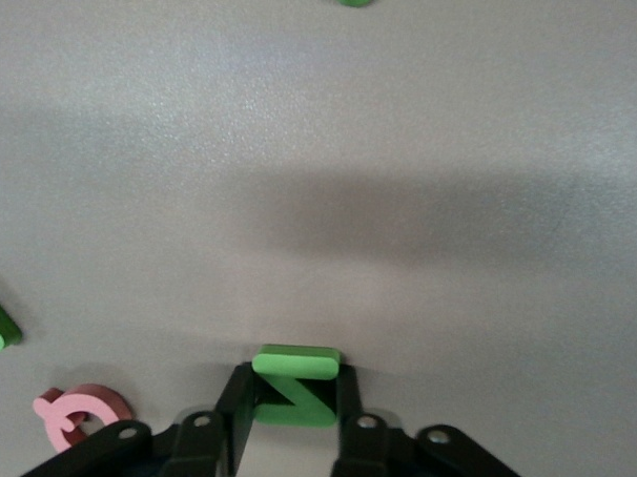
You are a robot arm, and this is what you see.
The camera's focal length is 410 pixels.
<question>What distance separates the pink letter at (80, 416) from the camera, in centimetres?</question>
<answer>16.1 cm</answer>
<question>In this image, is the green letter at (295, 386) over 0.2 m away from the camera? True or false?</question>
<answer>false</answer>
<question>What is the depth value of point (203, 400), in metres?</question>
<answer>0.160 m</answer>
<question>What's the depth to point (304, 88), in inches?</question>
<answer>5.4 in</answer>
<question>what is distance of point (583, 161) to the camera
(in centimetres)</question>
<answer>13.5 cm</answer>
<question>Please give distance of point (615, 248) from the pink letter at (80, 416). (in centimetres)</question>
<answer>21.2 cm</answer>
